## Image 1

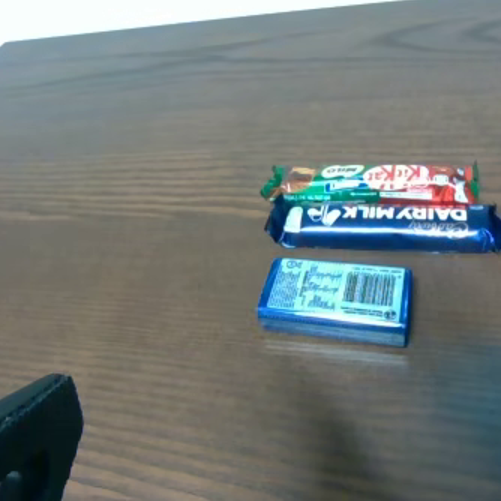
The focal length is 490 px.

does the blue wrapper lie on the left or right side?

right

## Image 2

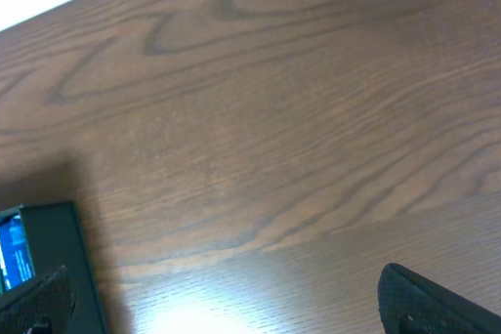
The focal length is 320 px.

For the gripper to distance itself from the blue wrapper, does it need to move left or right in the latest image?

right

